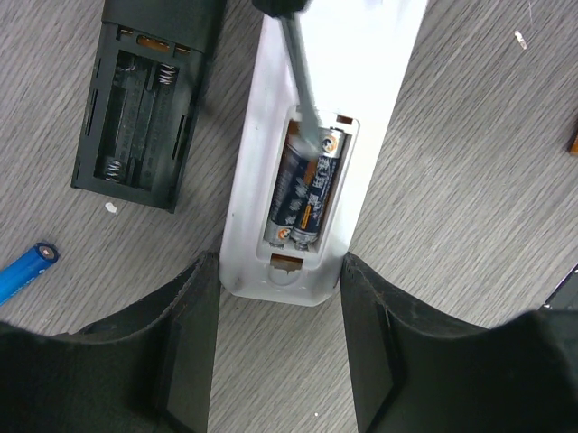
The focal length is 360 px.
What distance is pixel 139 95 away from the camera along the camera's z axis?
0.13 m

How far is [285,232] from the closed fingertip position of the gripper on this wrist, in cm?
2.0

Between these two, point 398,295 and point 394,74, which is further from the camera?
point 394,74

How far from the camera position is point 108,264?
148mm

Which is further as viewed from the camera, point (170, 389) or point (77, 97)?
point (77, 97)

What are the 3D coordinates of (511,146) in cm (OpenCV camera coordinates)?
(10.0, -3.2, 15.8)

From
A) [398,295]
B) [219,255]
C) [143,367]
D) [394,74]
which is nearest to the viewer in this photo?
[143,367]

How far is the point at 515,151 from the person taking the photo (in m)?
0.16

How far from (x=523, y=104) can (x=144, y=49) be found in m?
0.16

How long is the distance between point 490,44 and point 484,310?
0.12 m

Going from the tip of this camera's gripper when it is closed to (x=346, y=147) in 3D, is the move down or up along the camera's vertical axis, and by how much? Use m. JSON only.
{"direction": "up", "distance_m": 0.044}

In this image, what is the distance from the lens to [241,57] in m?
0.14

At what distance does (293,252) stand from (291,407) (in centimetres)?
8.6

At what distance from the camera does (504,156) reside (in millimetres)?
159

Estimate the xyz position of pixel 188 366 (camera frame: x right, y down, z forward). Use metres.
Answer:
(-0.027, 0.039, 0.093)

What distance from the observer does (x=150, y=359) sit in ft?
0.22

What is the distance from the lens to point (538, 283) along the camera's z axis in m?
0.17

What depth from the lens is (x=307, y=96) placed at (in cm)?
11.2

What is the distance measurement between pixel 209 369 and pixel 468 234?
0.13 meters

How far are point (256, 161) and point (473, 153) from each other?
0.326 ft

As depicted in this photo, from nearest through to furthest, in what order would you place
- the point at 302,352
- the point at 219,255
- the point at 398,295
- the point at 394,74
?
the point at 398,295, the point at 394,74, the point at 219,255, the point at 302,352

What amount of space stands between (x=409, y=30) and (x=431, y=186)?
0.07m

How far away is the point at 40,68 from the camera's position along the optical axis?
13.3 cm

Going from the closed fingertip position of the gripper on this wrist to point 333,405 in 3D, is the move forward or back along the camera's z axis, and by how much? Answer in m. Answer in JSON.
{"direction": "forward", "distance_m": 0.023}

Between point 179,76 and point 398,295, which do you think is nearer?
point 398,295

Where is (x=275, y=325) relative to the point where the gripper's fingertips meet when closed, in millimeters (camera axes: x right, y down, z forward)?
(-3, 30, 12)

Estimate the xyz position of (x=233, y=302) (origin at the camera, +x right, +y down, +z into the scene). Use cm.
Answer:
(-2.5, 3.7, 15.7)
